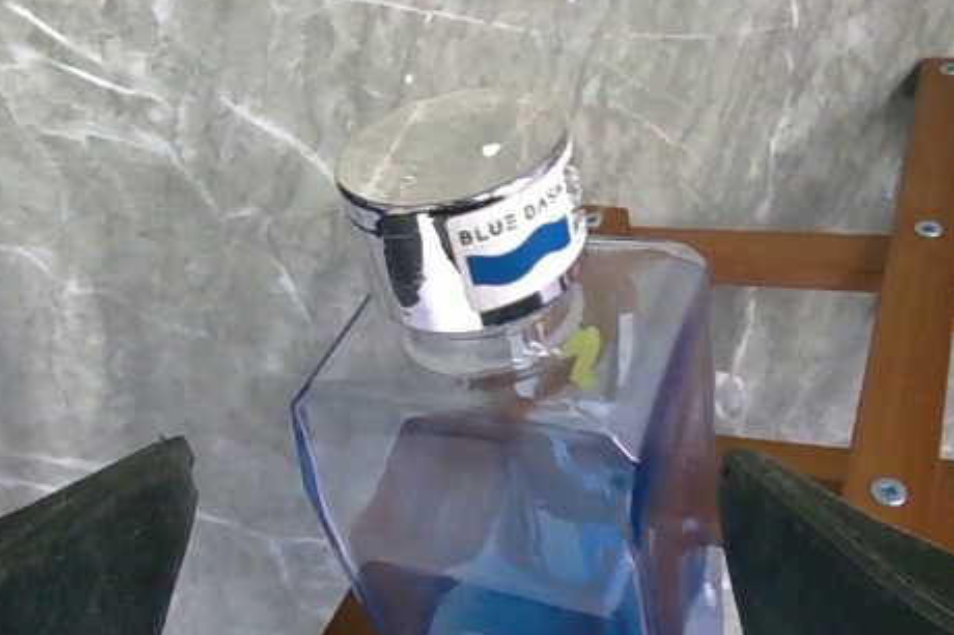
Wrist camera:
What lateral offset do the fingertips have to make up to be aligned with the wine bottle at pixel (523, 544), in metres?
0.012 metres to the right

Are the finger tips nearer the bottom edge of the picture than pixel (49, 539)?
No

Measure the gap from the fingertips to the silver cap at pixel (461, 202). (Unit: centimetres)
About 5.1 centimetres

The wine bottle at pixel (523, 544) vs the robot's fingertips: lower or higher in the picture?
Lower

